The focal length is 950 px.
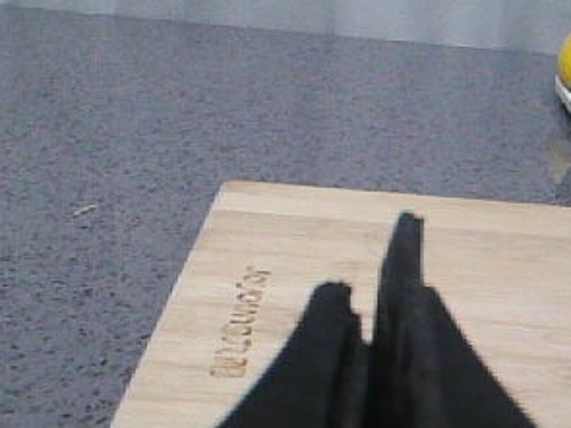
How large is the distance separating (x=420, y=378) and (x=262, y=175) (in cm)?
38.1

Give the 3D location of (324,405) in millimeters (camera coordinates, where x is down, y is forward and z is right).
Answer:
(18, 89, 4)

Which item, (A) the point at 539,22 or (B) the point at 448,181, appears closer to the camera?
(B) the point at 448,181

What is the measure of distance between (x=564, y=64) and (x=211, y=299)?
378 millimetres

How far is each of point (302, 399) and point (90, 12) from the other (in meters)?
0.74

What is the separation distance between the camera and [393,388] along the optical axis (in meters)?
0.10

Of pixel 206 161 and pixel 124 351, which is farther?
pixel 206 161

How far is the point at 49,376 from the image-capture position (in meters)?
0.31

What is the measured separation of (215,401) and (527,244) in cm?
15.8

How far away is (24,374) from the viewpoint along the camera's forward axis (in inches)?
12.08

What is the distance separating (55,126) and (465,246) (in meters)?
0.26

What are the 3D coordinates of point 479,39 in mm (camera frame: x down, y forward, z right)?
(-145, 773, 161)

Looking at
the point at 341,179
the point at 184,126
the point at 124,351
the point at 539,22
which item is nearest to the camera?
the point at 124,351

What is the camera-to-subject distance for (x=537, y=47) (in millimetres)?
771

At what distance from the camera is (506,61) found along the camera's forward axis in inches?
28.83

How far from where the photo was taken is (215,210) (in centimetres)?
38.9

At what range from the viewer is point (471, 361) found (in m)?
0.10

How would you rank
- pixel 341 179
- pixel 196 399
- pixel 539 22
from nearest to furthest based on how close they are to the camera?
pixel 196 399, pixel 341 179, pixel 539 22

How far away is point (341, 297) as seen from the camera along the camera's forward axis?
12.0cm

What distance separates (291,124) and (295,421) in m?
0.47

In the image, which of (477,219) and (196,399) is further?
(477,219)

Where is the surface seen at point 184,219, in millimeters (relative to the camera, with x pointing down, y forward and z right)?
(2, 420, -43)

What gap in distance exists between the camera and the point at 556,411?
269 millimetres
